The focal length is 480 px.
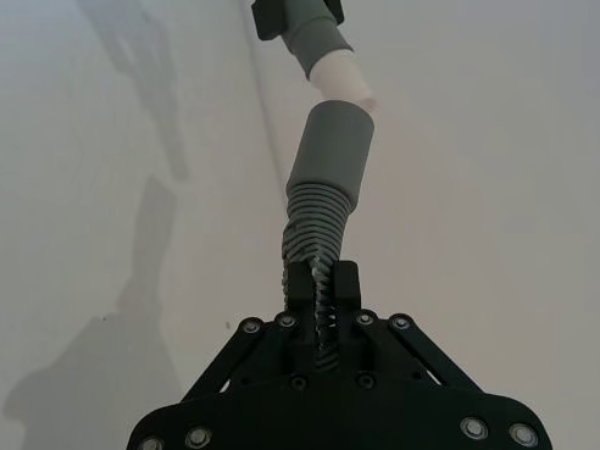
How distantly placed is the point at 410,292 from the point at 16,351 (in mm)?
354

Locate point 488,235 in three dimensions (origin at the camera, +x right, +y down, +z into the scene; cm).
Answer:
(17.3, 1.0, 44.0)

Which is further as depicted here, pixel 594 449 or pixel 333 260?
pixel 594 449

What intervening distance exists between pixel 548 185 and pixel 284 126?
0.258 metres

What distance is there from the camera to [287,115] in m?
0.512

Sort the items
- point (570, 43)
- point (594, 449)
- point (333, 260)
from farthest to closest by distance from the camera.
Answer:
1. point (570, 43)
2. point (594, 449)
3. point (333, 260)

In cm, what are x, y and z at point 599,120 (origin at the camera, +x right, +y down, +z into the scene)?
(27.1, -9.5, 42.6)

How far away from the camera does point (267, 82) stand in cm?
49.7

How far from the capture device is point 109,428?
21.4cm

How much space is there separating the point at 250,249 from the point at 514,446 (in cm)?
27.5

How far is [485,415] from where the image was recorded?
0.362ft

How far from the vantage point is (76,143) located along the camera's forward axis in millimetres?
251

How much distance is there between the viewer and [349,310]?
6.14 inches

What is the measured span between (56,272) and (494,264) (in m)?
0.356

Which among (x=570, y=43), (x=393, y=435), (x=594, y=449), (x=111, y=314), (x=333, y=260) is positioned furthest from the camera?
(x=570, y=43)

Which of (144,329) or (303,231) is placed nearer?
(303,231)

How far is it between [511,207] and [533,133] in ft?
0.248

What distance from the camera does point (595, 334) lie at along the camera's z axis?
0.375 metres

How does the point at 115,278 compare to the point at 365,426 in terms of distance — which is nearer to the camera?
the point at 365,426

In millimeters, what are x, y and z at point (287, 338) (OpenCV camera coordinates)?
(-4, 34, 146)

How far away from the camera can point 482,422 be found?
0.358 ft

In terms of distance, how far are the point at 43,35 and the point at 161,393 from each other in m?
0.200

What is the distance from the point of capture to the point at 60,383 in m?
0.201
